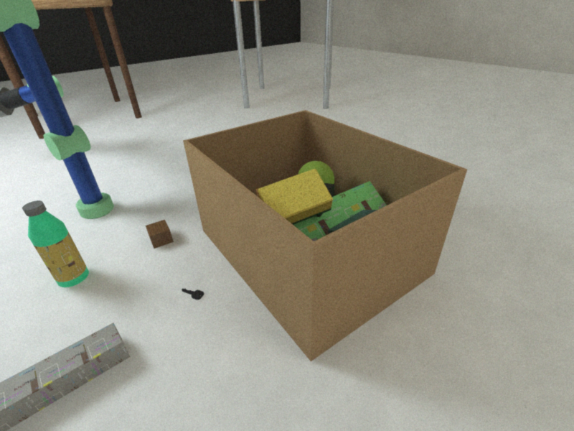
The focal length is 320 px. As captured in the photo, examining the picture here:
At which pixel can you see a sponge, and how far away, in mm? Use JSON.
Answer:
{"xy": [298, 197], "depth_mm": 493}

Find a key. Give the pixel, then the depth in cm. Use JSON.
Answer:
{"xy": [194, 294], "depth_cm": 58.6}

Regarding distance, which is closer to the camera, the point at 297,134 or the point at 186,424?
the point at 186,424

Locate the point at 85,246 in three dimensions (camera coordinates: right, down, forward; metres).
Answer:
(-0.448, 0.069, 0.714)

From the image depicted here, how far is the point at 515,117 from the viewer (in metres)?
1.325

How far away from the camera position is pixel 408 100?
157.0 centimetres

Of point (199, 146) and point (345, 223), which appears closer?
point (345, 223)

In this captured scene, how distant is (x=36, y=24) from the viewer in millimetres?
612

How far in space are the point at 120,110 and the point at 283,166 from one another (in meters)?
1.197

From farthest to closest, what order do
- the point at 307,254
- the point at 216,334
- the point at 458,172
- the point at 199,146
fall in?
1. the point at 199,146
2. the point at 216,334
3. the point at 458,172
4. the point at 307,254

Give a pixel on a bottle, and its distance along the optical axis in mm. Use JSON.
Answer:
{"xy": [54, 246], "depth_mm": 565}

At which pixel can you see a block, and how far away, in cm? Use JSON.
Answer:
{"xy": [159, 233], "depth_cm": 69.0}

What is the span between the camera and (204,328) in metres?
0.528

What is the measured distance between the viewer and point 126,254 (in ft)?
2.255

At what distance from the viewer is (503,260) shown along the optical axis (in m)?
0.637

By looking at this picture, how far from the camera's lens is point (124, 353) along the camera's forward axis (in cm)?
48.0

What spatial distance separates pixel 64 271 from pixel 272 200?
16.59 inches

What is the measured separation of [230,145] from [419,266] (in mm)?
439

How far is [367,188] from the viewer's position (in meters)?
0.619

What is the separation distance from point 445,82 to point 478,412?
1876mm

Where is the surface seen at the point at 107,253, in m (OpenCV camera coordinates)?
(-0.385, 0.081, 0.693)
